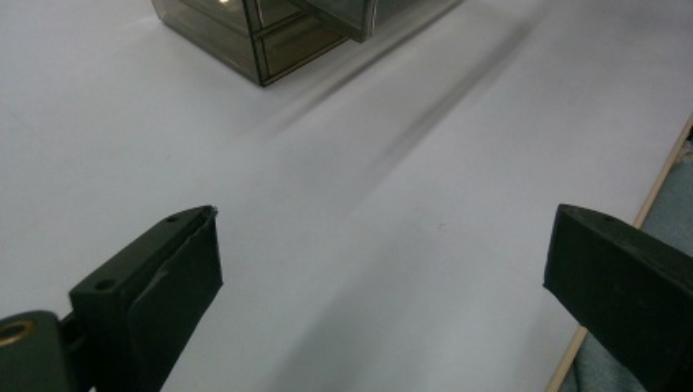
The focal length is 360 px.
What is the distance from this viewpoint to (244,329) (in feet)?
0.49

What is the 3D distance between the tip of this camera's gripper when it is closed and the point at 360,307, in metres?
0.06

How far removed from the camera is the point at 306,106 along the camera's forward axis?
0.23 meters

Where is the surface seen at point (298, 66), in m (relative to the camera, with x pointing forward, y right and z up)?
(0.254, -0.033, 0.093)

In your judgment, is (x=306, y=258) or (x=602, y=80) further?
(x=602, y=80)

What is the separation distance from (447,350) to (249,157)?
143 millimetres

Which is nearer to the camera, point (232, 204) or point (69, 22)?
point (232, 204)

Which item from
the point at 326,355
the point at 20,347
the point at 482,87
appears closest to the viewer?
the point at 20,347

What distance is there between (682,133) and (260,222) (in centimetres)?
26.7

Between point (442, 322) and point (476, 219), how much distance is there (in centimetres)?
5.9

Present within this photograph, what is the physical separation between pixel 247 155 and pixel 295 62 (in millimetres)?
86

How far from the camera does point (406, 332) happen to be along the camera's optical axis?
0.488 ft

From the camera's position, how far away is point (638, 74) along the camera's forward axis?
26.0cm

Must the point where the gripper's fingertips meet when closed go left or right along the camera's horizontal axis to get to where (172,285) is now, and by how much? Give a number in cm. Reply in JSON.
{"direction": "left", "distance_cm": 4.4}

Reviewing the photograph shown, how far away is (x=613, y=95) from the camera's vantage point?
24.5 cm

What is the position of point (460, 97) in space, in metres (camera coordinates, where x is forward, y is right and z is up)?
(0.241, 0.078, 0.067)

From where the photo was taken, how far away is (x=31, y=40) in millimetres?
271

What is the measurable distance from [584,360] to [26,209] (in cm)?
27.1

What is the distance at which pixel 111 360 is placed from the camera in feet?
0.19

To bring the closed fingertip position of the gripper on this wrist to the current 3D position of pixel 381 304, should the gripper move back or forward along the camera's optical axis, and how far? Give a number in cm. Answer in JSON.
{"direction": "forward", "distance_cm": 4.3}

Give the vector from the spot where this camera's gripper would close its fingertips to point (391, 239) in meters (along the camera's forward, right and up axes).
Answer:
(0.062, 0.012, -0.015)

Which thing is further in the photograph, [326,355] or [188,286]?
[326,355]

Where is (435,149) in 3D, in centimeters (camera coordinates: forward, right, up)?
(21.1, 5.4, 2.7)

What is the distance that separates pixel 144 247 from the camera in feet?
0.22

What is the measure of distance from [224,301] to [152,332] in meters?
0.10

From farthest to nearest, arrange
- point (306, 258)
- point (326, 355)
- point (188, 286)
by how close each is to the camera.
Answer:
point (306, 258) → point (326, 355) → point (188, 286)

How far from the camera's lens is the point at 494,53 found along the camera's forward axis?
0.897 ft
